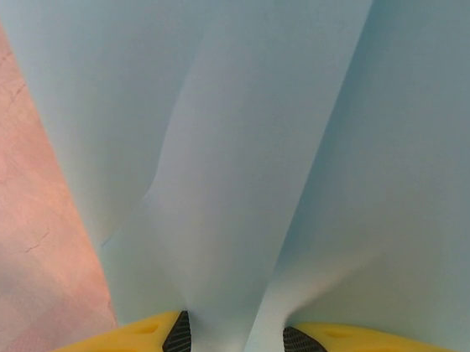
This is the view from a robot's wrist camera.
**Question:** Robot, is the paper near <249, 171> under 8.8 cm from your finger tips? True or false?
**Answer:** True

